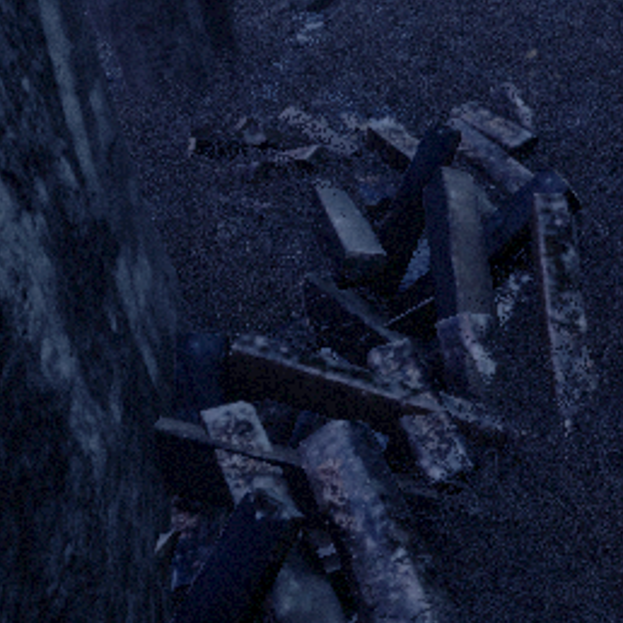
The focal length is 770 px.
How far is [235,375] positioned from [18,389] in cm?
152

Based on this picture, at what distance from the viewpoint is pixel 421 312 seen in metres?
3.97

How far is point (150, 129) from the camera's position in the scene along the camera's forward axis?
7.21m

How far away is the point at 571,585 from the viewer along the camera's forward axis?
2.34 metres

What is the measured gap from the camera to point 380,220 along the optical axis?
4711mm

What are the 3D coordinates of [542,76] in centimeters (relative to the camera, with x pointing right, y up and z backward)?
(187, 190, -582)

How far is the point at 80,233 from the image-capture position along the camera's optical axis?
2.76 metres

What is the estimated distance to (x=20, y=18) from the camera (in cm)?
261

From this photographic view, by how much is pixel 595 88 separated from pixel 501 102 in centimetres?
86

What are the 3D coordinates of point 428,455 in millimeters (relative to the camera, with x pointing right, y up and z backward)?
(457, -513, -2988)

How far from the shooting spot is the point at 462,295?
141 inches

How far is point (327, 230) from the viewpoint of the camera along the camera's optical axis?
4.51 meters

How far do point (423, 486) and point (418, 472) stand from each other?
27 centimetres

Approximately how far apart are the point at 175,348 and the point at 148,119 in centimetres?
454

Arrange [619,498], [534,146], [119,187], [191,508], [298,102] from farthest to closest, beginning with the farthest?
[298,102], [534,146], [119,187], [191,508], [619,498]

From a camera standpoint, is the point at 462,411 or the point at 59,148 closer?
the point at 59,148

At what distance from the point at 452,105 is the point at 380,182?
1.60 metres

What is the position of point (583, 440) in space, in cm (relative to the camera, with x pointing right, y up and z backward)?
(97, -44, -275)

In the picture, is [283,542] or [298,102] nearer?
[283,542]

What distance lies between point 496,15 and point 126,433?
725cm

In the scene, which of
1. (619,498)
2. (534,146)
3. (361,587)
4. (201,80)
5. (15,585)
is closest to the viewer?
(15,585)

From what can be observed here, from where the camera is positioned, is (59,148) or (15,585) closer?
(15,585)

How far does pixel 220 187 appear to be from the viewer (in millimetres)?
5691
